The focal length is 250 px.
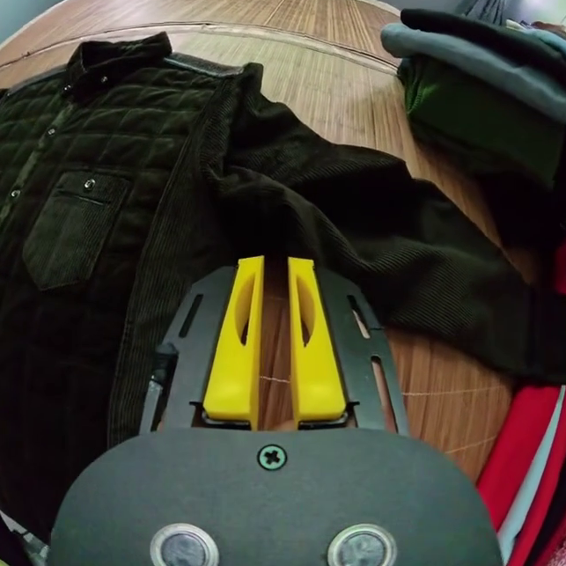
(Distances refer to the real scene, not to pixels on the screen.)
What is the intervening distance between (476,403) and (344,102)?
1.390 feet

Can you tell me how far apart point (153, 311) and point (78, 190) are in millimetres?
156

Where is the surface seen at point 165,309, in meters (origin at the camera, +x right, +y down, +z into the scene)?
(-0.092, 0.021, 0.178)

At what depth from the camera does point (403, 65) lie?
271 millimetres

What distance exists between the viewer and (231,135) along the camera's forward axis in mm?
214

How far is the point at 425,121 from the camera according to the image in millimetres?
259

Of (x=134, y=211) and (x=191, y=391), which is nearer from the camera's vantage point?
(x=191, y=391)

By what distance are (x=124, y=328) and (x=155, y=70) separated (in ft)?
1.11

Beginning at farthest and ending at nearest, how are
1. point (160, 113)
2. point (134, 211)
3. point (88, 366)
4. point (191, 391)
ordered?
point (160, 113) > point (134, 211) > point (88, 366) > point (191, 391)

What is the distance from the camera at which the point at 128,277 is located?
0.18 metres

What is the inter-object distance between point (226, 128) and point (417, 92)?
271 millimetres

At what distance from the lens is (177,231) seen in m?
0.19

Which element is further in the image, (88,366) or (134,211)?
(134,211)

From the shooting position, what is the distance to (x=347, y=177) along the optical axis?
0.675 feet

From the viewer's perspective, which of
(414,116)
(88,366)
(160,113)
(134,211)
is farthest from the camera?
(414,116)

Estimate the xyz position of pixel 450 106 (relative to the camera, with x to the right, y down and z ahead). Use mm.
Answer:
(231, -237, 232)

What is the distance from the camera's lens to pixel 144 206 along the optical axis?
0.20 metres

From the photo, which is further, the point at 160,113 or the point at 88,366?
the point at 160,113

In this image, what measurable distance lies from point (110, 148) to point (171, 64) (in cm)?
16.9

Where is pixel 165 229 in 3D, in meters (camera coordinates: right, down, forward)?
(-0.101, -0.046, 0.193)

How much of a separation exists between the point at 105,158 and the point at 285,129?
0.663 feet

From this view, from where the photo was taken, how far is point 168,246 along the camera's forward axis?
7.48 inches

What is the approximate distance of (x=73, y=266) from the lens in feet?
0.56
